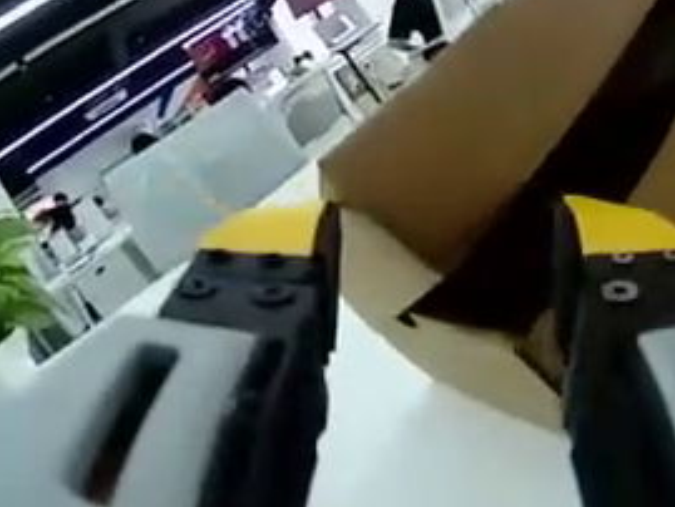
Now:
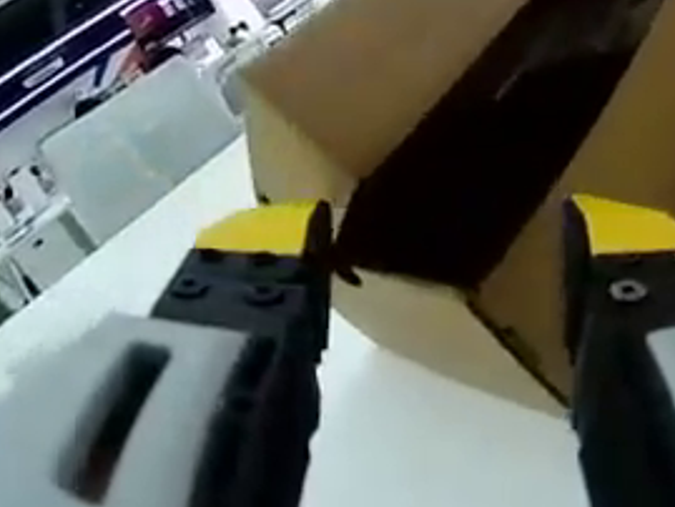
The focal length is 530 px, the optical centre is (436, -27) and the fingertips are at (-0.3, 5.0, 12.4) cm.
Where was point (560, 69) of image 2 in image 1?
[621, 99]
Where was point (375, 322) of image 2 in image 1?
[428, 358]
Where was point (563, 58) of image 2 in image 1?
[624, 89]
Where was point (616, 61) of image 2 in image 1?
out of view
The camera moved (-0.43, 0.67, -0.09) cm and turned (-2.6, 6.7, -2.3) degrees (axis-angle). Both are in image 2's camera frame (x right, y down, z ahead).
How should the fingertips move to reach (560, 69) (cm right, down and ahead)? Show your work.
Same point in image 1: (621, 99)
Lens distortion: too large to triangulate
Depth by eye ≈ 31.4 cm
Right of the camera ≈ 7.6 cm
Down from the camera ≈ 5.8 cm
Offset = (right, down, depth) - fingertips = (7.6, 5.8, 31.4) - (-0.3, 5.0, 12.4) = (7.9, 0.8, 19.0) cm
Would closing now pinch that exact spot? no
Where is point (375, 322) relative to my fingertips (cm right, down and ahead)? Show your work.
Same point in image 1: (428, 358)
Lens distortion: too large to triangulate
Depth by eye ≈ 19.6 cm
Right of the camera ≈ -2.7 cm
Down from the camera ≈ 15.4 cm
Offset = (right, down, depth) - fingertips = (-2.7, 15.4, 19.6) - (-0.3, 5.0, 12.4) = (-2.4, 10.4, 7.2) cm
Would closing now pinch that exact spot? no
